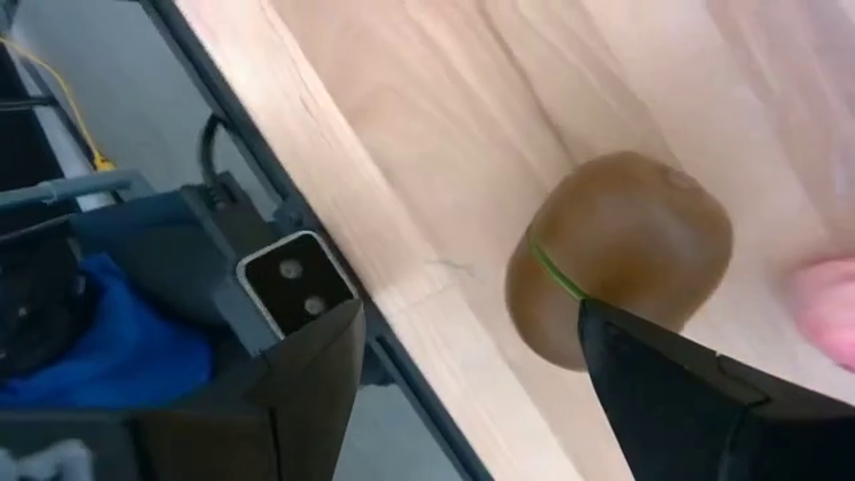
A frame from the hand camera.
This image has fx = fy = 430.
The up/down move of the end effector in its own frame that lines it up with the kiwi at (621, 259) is 14 millimetres up.
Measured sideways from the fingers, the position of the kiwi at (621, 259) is 37 millimetres to the right.
